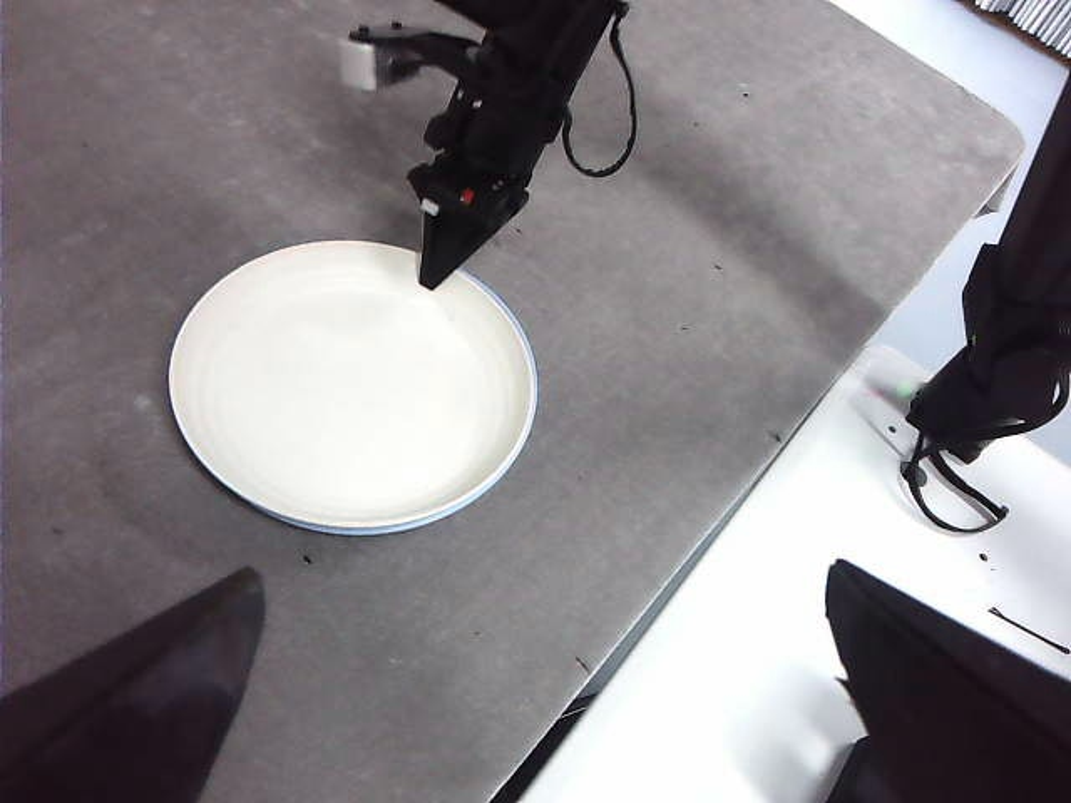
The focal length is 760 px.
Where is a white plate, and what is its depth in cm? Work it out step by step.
Position in the image: (343, 385)
Endpoints: (168, 388), (536, 388)
Size in the image = 536 - 168 = 368 px
True size ≈ 21.7 cm
Distance = focal length × true size / size in the image = 760 × 21.7 / 368 = 44.8 cm
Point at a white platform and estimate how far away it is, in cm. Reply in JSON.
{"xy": [789, 636], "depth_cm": 45.0}
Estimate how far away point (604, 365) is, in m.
0.534
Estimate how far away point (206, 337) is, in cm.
45.7
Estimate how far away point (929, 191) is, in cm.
75.4
